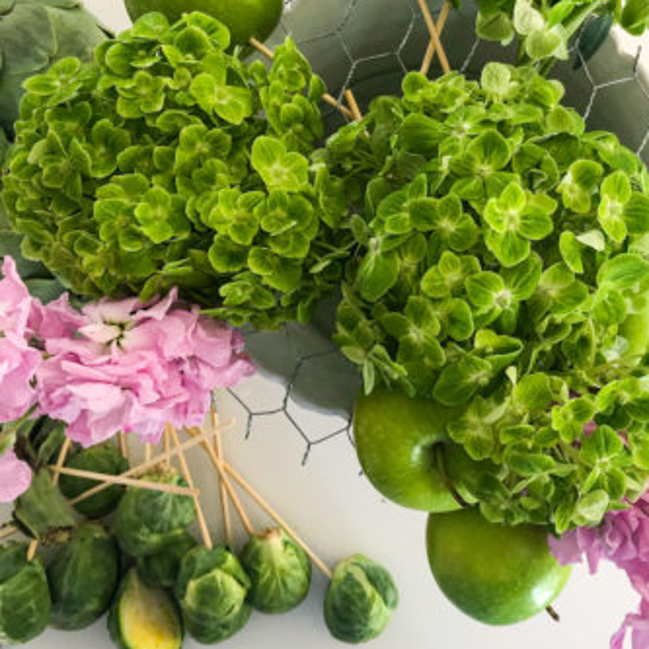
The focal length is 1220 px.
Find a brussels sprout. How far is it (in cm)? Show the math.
Pixel: (82, 577)
Edge pixels: (67, 628), (100, 525)
Apparent size = sqrt((100 - 67)^2 + (628 - 525)^2) = 108 px
Actual size: about 5.7 cm
Distance from the camera = focal length * actual size / apparent size = 1220 * 5.7 / 108 = 64.4 cm
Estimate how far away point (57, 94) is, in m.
0.46
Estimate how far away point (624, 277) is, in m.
0.43
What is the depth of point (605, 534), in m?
0.45
